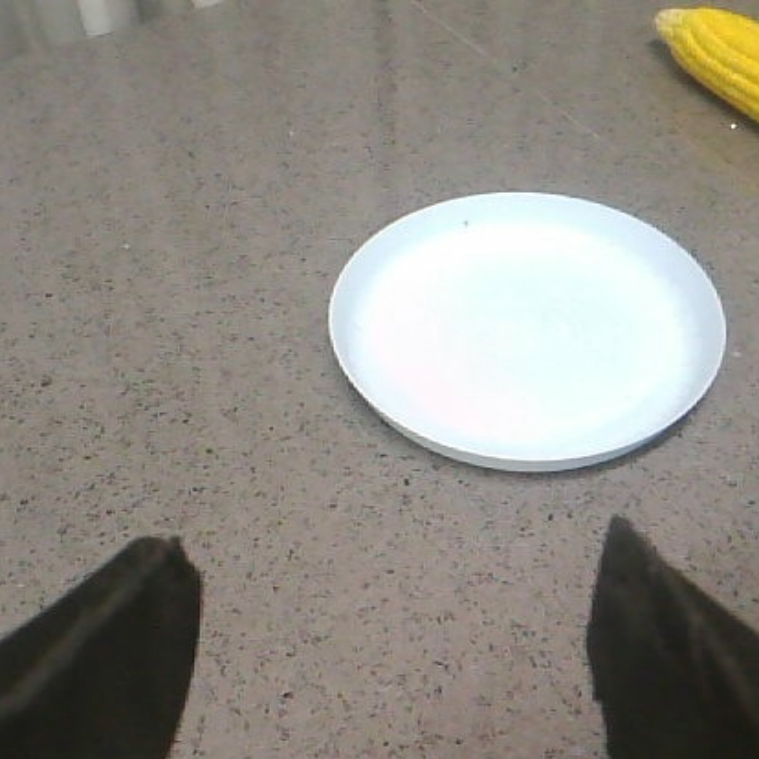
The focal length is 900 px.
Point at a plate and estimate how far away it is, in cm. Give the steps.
Pixel: (530, 330)
Opposite edges: (330, 331), (725, 331)
Span in the image = 725 - 330 = 395 px
Real span ≈ 18.1 cm
Depth = focal length × real span / span in the image = 900 × 18.1 / 395 = 41.2 cm
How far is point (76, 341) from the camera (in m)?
0.446
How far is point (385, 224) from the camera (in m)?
0.502
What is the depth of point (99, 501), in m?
0.381
